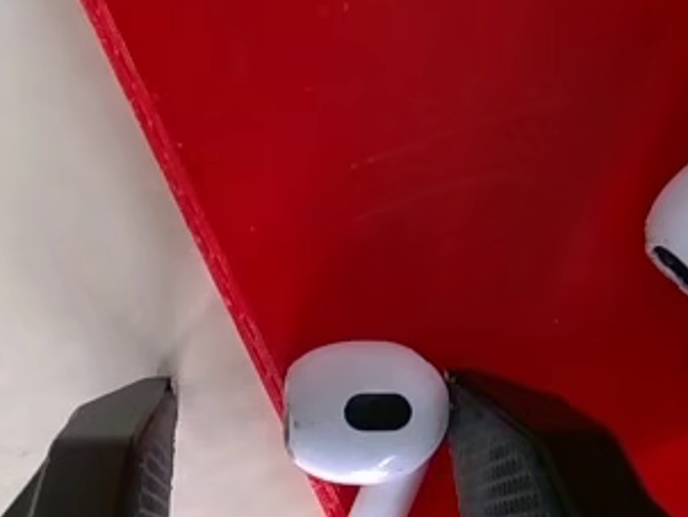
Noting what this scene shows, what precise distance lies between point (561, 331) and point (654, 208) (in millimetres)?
18

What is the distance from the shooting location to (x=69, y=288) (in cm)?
10.0

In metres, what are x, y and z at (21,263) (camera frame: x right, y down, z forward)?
(-0.036, 0.000, 0.099)

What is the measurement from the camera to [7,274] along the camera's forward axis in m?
0.099

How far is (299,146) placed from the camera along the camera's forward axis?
98 mm

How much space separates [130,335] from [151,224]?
14mm

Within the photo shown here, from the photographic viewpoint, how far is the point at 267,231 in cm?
10.0

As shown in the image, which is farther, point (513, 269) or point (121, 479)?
point (513, 269)

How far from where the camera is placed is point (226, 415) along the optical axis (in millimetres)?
107

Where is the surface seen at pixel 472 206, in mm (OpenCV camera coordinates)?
(14, -6, 105)

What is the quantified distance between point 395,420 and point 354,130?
3.2 cm

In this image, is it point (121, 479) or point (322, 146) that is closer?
point (121, 479)

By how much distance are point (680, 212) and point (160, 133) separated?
2.22 inches

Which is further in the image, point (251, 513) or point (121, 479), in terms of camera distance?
point (251, 513)

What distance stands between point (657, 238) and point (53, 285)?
0.221 ft

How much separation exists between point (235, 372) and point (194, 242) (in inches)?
0.65

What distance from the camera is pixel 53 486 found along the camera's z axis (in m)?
0.069

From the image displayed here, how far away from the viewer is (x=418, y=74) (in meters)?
0.101

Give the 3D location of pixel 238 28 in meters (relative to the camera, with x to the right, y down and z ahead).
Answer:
(-0.011, -0.024, 0.095)

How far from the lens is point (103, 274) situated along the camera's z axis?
0.100 meters

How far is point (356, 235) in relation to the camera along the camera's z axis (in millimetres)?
102
